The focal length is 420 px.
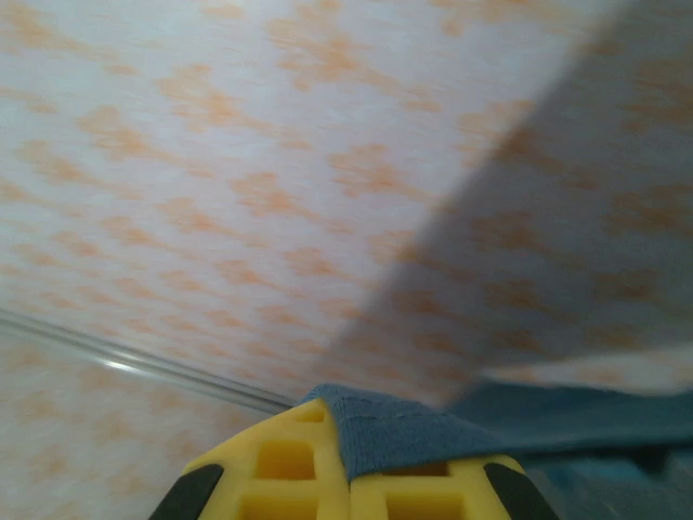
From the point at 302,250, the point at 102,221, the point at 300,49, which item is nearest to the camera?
the point at 300,49

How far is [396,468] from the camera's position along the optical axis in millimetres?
65

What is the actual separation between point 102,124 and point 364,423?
1.123 feet

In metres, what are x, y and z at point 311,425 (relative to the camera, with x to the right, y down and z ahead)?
(-0.007, 0.030, 0.076)

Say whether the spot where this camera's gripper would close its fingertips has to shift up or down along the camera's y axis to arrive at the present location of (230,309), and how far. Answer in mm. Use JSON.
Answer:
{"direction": "down", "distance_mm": 33}

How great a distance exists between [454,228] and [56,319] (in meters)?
0.705

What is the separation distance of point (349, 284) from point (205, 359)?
413 mm

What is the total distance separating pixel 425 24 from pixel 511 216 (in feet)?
0.513

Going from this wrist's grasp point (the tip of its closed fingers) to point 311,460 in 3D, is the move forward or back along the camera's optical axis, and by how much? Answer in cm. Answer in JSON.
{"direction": "back", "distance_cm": 2.3}

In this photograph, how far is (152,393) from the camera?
0.770 metres

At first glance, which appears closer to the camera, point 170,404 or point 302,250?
point 302,250

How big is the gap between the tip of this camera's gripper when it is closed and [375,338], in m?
0.447

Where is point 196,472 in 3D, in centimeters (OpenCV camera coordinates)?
(-2.2, 3.2, 6.1)

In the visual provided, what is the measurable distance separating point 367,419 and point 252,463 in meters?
0.022

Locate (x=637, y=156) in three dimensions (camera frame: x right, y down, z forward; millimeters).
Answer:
(174, -61, 254)

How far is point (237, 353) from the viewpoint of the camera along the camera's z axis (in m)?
0.682

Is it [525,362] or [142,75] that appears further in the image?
[525,362]

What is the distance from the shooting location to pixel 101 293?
58.8 cm

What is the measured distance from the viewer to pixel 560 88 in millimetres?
230

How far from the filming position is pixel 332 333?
0.547 metres

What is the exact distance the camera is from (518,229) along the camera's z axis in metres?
0.326

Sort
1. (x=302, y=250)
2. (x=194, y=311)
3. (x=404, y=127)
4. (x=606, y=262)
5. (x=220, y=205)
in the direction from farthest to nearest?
(x=194, y=311), (x=302, y=250), (x=220, y=205), (x=606, y=262), (x=404, y=127)

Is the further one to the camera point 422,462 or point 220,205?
point 220,205

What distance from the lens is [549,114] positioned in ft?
0.798

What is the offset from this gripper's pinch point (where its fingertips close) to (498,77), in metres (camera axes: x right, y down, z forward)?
(0.081, -0.134, 0.139)

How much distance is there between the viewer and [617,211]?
29.2 centimetres

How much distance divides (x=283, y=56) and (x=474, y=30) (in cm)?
10.9
